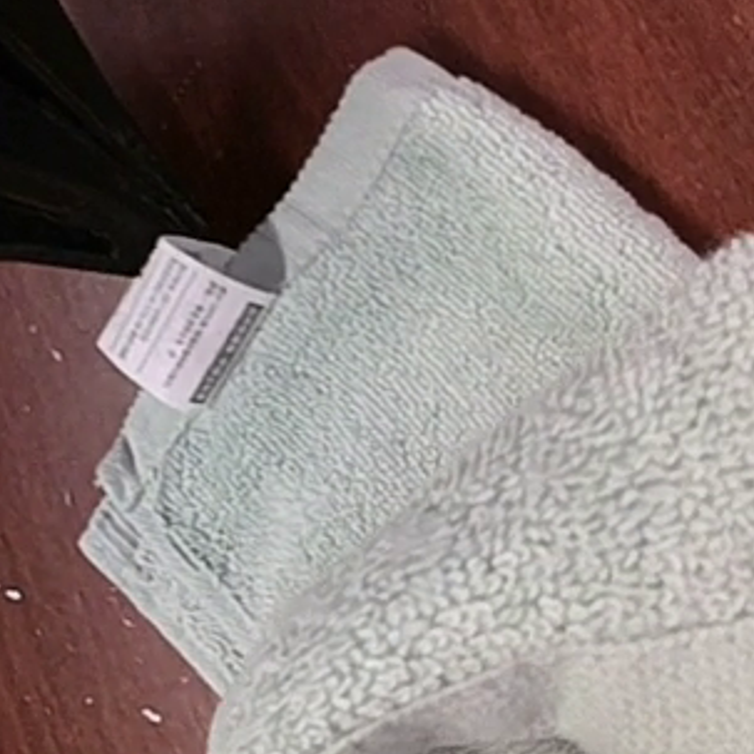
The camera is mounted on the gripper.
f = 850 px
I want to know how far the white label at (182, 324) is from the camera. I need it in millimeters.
162 millimeters
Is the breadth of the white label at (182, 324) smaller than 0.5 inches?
Nope
